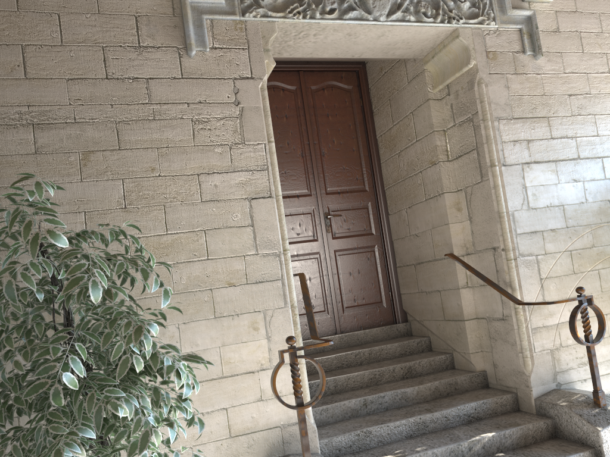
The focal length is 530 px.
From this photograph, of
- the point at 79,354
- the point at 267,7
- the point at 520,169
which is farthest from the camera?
the point at 520,169

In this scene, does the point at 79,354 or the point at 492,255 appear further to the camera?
the point at 492,255

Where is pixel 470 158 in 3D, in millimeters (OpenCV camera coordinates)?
(1006, -573, 3199)

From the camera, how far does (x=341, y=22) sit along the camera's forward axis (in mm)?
2801

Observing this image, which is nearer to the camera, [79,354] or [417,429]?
[79,354]

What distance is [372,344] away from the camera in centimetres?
375

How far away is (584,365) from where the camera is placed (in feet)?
10.0

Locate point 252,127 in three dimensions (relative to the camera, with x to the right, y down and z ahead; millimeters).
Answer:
(-256, -617, 2591)

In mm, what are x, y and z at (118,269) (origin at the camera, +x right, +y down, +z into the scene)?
(-592, 53, 1673)

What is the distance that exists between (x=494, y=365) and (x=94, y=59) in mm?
2748

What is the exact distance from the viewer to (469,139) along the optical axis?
320cm

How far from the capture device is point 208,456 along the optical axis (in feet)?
7.74

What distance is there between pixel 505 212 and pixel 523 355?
0.81 m

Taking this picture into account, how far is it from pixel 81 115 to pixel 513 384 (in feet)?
8.84

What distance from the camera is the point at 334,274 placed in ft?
12.9

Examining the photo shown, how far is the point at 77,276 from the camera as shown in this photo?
146cm

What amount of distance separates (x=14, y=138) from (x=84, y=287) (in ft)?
3.15

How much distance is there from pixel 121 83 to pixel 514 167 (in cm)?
217

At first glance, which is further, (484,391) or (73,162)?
(484,391)

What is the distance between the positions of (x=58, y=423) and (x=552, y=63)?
326 centimetres

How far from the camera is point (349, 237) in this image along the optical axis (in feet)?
13.1

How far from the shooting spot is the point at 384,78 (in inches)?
154

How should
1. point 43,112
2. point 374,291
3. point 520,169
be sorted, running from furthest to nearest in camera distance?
point 374,291, point 520,169, point 43,112
